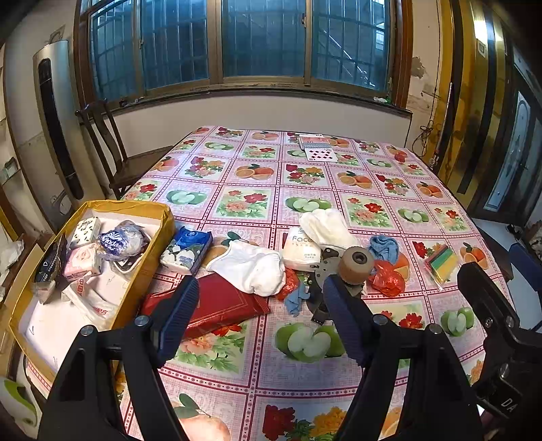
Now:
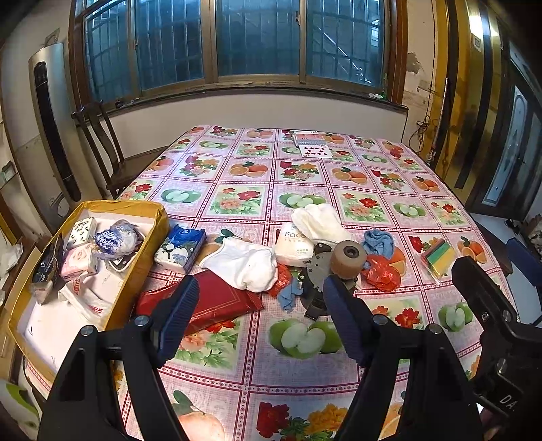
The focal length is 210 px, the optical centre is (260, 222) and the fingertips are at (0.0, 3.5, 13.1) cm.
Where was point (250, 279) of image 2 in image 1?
[258, 283]
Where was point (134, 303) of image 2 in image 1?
[139, 305]
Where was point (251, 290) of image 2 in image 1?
[259, 294]
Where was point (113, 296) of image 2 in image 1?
[118, 298]
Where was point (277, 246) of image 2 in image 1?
[285, 251]
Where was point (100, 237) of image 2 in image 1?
[105, 237]
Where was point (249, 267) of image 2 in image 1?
[257, 271]
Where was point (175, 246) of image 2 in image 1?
[182, 248]
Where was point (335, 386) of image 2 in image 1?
[340, 389]
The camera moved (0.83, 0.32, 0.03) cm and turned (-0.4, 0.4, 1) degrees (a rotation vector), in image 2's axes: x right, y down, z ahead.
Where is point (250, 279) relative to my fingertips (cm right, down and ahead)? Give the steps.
In image 1: (258, 283)
Lens distortion: small
With the camera's turn undone = (258, 283) rotated by (0.4, -0.4, -1) degrees = (258, 281)
Disparity in x = 258 - 250 = 8 px, too small to triangulate
Depth by eye: about 22.1 cm
Right of the camera: about -1.1 cm
Down from the camera: about 6.2 cm
Offset = (right, down, depth) - fingertips = (-1.1, 6.2, 22.1) - (0.0, 3.5, 13.1) = (-1.1, 2.7, 9.0) cm
Is that point where the fingertips would close? no
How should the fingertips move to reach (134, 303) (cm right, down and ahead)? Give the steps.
In image 1: (139, 305)
Lens distortion: too large to triangulate
Depth by eye: about 21.3 cm
Right of the camera: about -15.8 cm
Down from the camera: about 10.1 cm
Offset = (right, down, depth) - fingertips = (-15.8, 10.1, 21.3) - (0.0, 3.5, 13.1) = (-15.8, 6.6, 8.2) cm
Is that point where the fingertips would close? no
